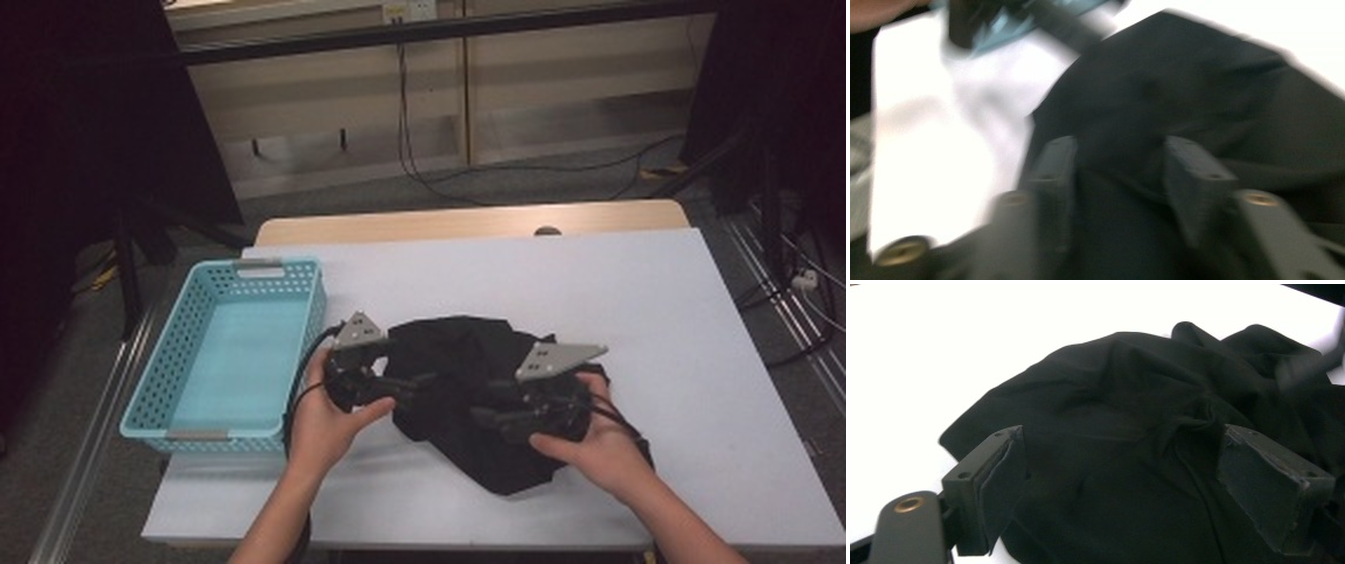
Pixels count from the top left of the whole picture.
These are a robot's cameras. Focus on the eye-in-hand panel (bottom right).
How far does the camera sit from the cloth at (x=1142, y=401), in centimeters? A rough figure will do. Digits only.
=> 20
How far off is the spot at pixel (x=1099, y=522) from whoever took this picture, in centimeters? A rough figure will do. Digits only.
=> 12
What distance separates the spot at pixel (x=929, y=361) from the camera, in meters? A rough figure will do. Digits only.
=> 0.21
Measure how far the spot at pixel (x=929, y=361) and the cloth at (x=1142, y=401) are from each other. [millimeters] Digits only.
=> 178
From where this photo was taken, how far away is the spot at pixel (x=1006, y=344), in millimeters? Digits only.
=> 232
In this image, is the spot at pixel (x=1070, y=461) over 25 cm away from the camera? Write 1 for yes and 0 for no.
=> 0
